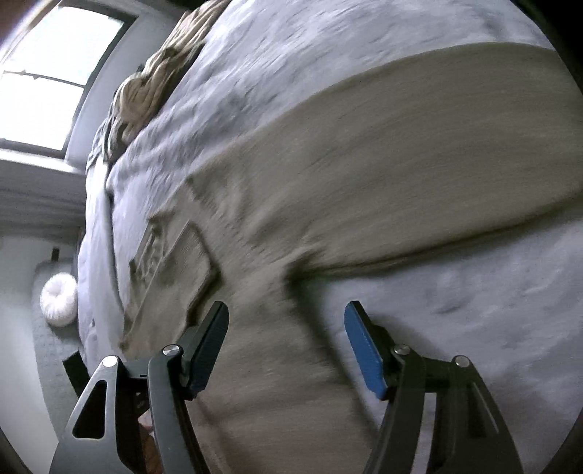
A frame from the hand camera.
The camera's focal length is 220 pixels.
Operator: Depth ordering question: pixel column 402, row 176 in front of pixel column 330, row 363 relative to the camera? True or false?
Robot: true
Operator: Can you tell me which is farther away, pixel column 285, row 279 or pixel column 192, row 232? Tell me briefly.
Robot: Pixel column 192, row 232 is farther.
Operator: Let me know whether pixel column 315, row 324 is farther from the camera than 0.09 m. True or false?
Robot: true
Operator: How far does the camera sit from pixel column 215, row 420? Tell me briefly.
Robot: I'd estimate 0.198 m.
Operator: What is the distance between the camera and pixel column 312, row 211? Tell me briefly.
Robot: The depth is 0.152 m.
